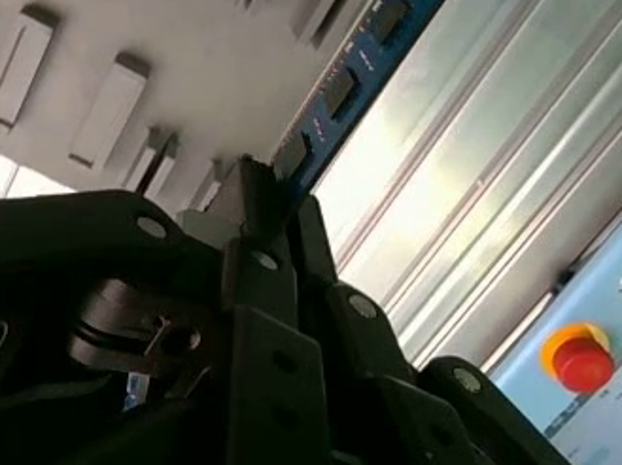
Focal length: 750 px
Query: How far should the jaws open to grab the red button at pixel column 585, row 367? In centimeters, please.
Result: 3.0
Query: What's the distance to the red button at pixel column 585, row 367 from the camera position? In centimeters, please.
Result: 38.9
